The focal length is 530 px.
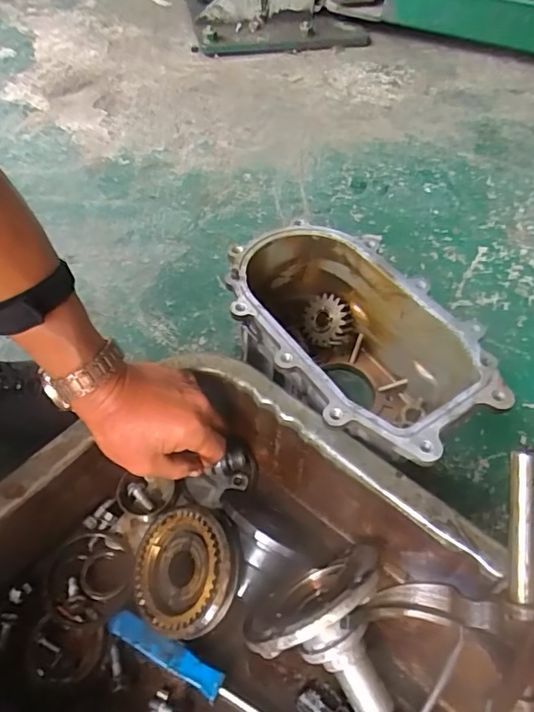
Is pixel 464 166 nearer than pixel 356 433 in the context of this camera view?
No

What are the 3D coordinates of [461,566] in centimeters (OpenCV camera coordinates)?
(13.9, 15.0, 39.2)

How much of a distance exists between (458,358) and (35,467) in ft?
1.173

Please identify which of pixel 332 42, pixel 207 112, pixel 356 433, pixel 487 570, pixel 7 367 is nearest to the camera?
pixel 487 570

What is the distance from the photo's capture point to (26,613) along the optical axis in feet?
1.387

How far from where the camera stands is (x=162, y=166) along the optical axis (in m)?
0.808

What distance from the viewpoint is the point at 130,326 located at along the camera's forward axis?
0.613 meters

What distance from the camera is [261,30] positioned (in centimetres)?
102.8

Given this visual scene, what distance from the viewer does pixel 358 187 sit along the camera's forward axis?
78.7cm

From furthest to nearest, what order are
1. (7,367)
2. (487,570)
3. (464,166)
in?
(464,166) > (7,367) > (487,570)

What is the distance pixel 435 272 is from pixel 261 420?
352 millimetres

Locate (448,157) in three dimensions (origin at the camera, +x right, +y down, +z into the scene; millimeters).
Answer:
(290, -318, 844)

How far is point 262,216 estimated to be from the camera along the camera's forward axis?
29.35 inches

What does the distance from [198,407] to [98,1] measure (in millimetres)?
1167

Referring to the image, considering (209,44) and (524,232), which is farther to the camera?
(209,44)

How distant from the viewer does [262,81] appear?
984 millimetres

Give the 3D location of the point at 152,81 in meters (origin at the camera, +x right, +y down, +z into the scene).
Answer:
(-0.214, -0.512, 0.957)

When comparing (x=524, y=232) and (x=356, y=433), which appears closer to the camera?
(x=356, y=433)

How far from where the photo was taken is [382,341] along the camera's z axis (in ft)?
1.843

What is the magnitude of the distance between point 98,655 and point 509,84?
1.102 metres

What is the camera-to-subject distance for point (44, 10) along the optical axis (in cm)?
110.8

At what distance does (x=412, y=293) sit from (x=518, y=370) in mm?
191

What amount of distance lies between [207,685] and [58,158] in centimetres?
74.0
